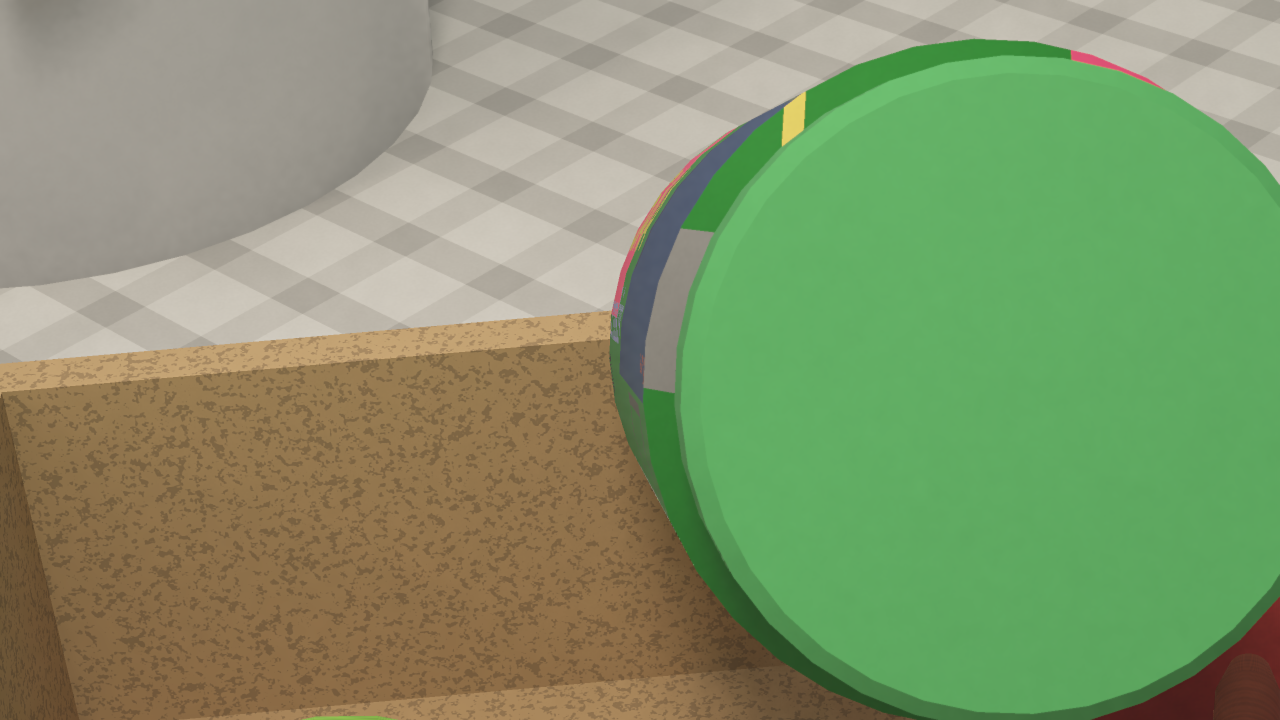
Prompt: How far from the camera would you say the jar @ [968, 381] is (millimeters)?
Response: 279 millimetres.

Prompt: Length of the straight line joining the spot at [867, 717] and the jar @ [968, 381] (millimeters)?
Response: 182 millimetres.

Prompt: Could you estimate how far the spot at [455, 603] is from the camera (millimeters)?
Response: 452 millimetres.

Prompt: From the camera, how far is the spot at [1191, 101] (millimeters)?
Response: 637 millimetres.

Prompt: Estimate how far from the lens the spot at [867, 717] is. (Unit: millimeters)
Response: 451 millimetres.

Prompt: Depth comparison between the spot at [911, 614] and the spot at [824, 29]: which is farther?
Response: The spot at [824, 29].

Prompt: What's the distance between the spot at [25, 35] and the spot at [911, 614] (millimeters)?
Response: 341 millimetres.

